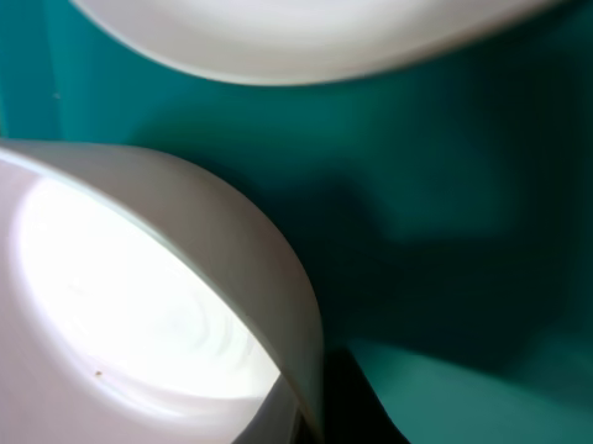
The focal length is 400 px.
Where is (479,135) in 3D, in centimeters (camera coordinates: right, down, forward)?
(3.8, -1.8, 8.1)

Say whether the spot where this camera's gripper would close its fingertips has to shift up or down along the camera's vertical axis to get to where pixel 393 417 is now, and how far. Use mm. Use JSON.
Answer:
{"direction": "down", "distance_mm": 20}

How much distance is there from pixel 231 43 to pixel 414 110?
47mm

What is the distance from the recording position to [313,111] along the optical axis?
0.10 meters

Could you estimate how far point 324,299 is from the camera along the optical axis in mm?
111

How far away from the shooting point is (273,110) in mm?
105

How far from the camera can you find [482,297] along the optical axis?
0.292ft

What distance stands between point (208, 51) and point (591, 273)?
98mm

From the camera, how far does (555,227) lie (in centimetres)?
7.8

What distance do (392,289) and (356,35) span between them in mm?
60

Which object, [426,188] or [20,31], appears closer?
[426,188]

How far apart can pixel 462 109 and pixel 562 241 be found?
0.112 feet

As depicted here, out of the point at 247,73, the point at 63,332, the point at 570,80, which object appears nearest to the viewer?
the point at 570,80

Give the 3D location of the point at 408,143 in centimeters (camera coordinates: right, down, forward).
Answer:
(2.5, -1.8, 9.0)

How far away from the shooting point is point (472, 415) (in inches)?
3.83

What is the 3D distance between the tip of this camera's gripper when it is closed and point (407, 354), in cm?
2.4

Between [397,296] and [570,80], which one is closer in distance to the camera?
[570,80]

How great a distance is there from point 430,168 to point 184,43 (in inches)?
2.61

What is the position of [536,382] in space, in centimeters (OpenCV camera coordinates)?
(5.5, 3.7, 8.7)

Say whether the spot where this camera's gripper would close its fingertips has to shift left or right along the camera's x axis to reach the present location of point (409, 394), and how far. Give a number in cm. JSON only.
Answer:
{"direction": "right", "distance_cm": 2.4}

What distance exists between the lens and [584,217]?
7.5 centimetres

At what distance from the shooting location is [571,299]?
3.14 inches

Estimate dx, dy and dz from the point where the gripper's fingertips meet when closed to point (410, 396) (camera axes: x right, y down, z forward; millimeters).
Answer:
(25, 12, 10)

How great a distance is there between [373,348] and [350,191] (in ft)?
0.14

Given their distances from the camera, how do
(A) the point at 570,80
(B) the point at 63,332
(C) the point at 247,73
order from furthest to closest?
(B) the point at 63,332
(C) the point at 247,73
(A) the point at 570,80

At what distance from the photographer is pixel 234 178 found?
0.383 feet

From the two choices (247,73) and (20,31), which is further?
(20,31)
